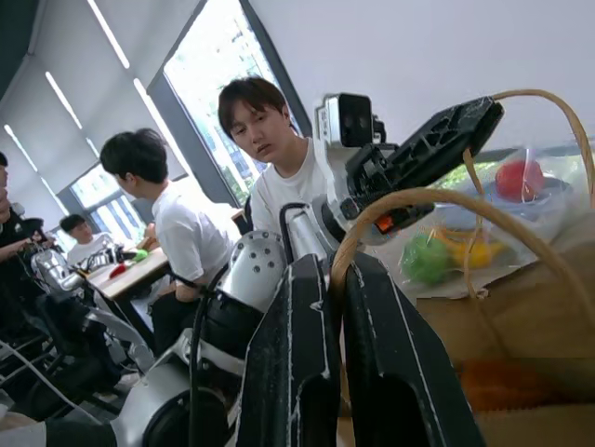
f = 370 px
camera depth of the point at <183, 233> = 108.0 cm
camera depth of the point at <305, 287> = 7.7 cm
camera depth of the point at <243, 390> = 6.2 cm
